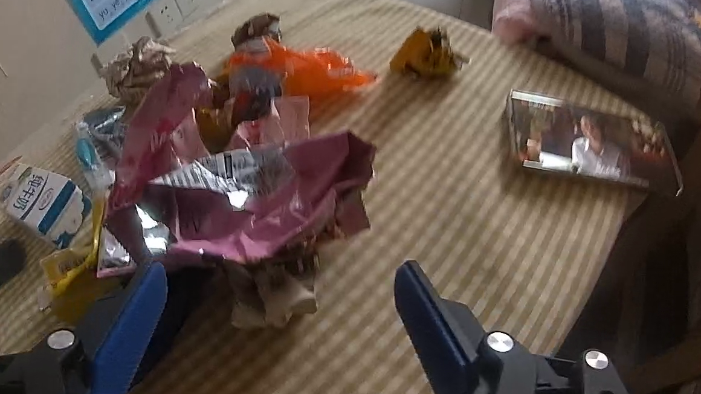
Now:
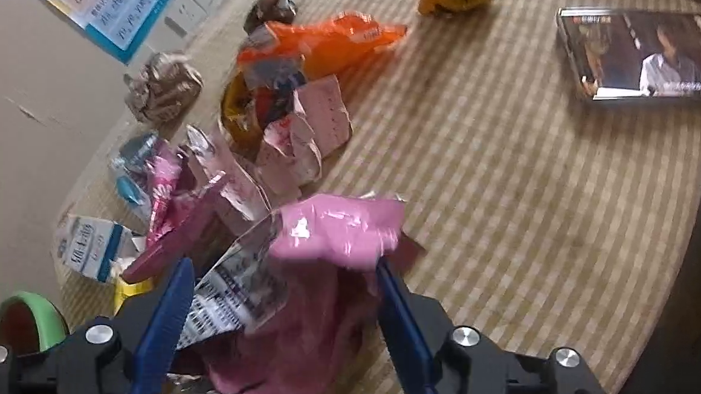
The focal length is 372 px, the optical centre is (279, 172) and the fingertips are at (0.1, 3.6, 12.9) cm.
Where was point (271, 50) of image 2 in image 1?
[262, 60]
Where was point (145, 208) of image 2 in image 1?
[97, 174]
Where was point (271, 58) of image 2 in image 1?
[259, 67]
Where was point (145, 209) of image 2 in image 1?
[98, 175]
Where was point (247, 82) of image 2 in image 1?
[230, 83]
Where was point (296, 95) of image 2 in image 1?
[273, 102]
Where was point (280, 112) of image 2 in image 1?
[253, 114]
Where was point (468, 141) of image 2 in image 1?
[409, 177]
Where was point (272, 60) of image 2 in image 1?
[259, 69]
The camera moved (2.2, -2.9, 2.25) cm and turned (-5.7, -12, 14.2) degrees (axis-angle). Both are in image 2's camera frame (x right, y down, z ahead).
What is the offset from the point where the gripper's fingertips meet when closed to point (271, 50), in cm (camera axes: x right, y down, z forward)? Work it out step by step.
In image 1: (262, 60)
Lens distortion: small
Without the rotation = (262, 60) rotated by (5.7, 12, -14.2) degrees = (307, 16)
Parallax in x = 307 − 271 = 36 px
Pixels from centre = 307 − 279 = 28 px
Depth = (focal length × move right − pixels from centre × move ahead) / parallax = (372 × 2.2 − 28 × 2.25) / 36 = (818.4 − 63) / 36 = 755.4 / 36 = 21.0 cm
Right of the camera ≈ -0.5 cm
Down from the camera ≈ -7.1 cm
From the fingertips = (right, down, depth) − fingertips = (-0.5, -7.1, 21.0) − (0.1, 3.6, 12.9) = (-0.6, -10.7, 8.1) cm
Between the fingers? no
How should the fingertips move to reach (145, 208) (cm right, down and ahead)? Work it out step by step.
In image 1: (97, 174)
Lens distortion: too large to triangulate
Depth by eye ≈ 30.5 cm
Right of the camera ≈ -11.6 cm
Down from the camera ≈ 3.2 cm
From the fingertips = (right, down, depth) − fingertips = (-11.6, 3.2, 30.5) − (0.1, 3.6, 12.9) = (-11.7, -0.4, 17.6) cm
Between the fingers? no
